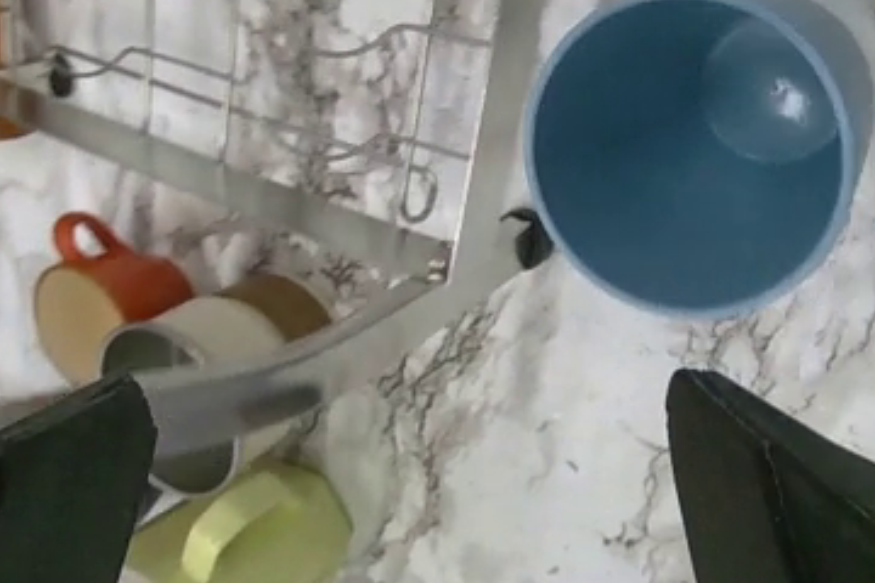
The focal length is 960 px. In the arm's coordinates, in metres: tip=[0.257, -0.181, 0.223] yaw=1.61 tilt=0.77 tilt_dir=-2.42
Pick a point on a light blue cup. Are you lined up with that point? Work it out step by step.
Light blue cup: pixel (701, 112)
Where the gripper would land if lowered vertically: (706, 199)
Offset right in the picture: about -0.016 m
Offset up in the picture: about 0.019 m
Picture right, in the arm's axes = (cos(yaw), sin(yaw)) = (cos(1.61), sin(1.61)) = (-0.039, 0.999)
Picture up, in the arm's axes = (-sin(yaw), cos(yaw)) = (-0.999, -0.039)
Move = offset right * picture right + offset up * picture up = -0.016 * (-0.039, 0.999) + 0.019 * (-0.999, -0.039) = (-0.018, -0.017) m
New position = tip + move = (0.257, -0.181) + (-0.018, -0.017) = (0.239, -0.198) m
Distance to move = sqrt((-0.018)^2 + (-0.017)^2) = 0.025 m
Lined up (within 0.02 m)? 0.025 >= 0.02, so no
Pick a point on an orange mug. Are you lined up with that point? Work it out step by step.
Orange mug: pixel (117, 285)
Where the gripper would land if lowered vertically: (706, 199)
Offset right in the picture: about -0.260 m
Offset up in the picture: about -0.068 m
Picture right, in the arm's axes = (cos(yaw), sin(yaw)) = (cos(1.61), sin(1.61)) = (-0.039, 0.999)
Picture up, in the arm's axes = (-sin(yaw), cos(yaw)) = (-0.999, -0.039)
Move = offset right * picture right + offset up * picture up = -0.260 * (-0.039, 0.999) + (-0.068) * (-0.999, -0.039) = (0.078, -0.257) m
New position = tip + move = (0.257, -0.181) + (0.078, -0.257) = (0.335, -0.438) m
Distance to move = sqrt(0.078^2 + (-0.257)^2) = 0.269 m
Lined up (within 0.02 m)? 0.269 >= 0.02, so no
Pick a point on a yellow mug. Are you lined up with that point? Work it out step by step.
Yellow mug: pixel (232, 569)
Where the gripper would land if lowered vertically: (706, 199)
Offset right in the picture: about -0.176 m
Offset up in the picture: about -0.169 m
Picture right, in the arm's axes = (cos(yaw), sin(yaw)) = (cos(1.61), sin(1.61)) = (-0.039, 0.999)
Picture up, in the arm's axes = (-sin(yaw), cos(yaw)) = (-0.999, -0.039)
Move = offset right * picture right + offset up * picture up = -0.176 * (-0.039, 0.999) + (-0.169) * (-0.999, -0.039) = (0.176, -0.169) m
New position = tip + move = (0.257, -0.181) + (0.176, -0.169) = (0.433, -0.350) m
Distance to move = sqrt(0.176^2 + (-0.169)^2) = 0.244 m
Lined up (within 0.02 m)? 0.244 >= 0.02, so no
